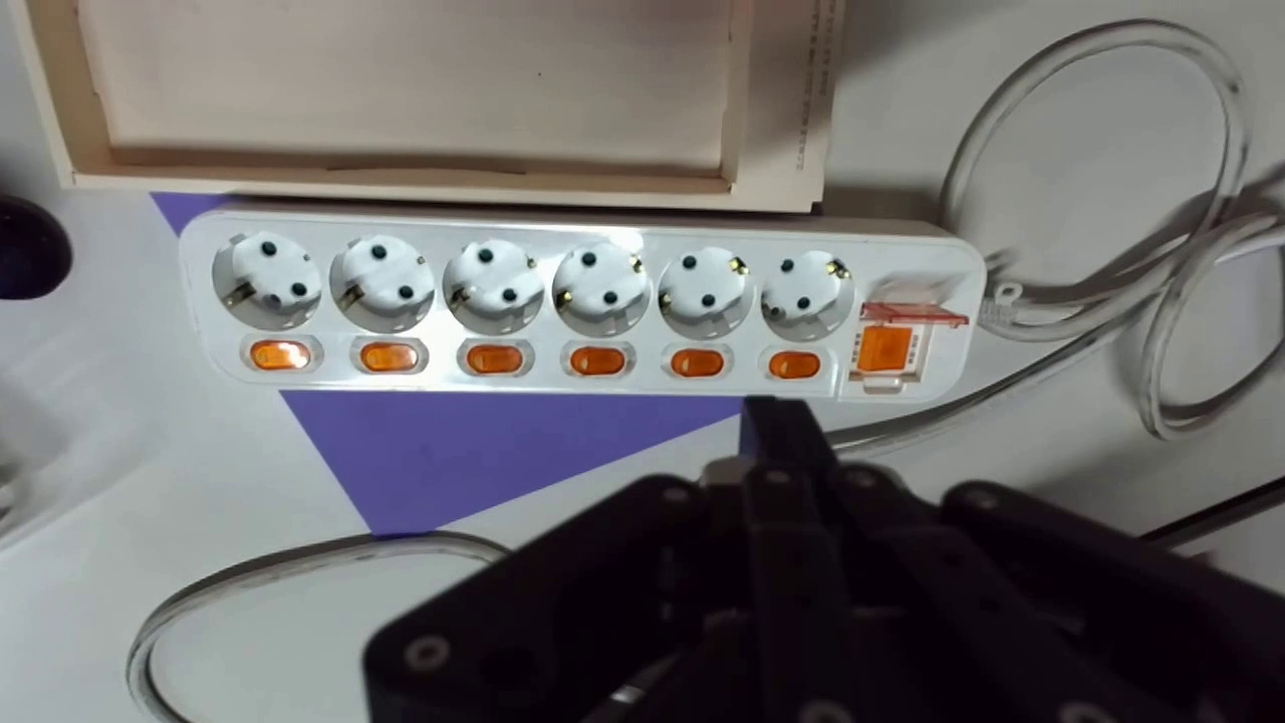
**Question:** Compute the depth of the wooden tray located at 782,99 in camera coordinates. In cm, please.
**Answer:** 28.0 cm.

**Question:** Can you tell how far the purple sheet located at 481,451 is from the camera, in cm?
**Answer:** 36.1 cm.

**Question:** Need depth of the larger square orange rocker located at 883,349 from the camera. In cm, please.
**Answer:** 31.7 cm.

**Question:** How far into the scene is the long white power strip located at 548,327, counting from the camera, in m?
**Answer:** 0.297 m.

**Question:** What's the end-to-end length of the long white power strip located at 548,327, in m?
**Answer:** 0.318 m.

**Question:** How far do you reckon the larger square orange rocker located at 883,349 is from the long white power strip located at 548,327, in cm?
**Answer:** 14.3 cm.

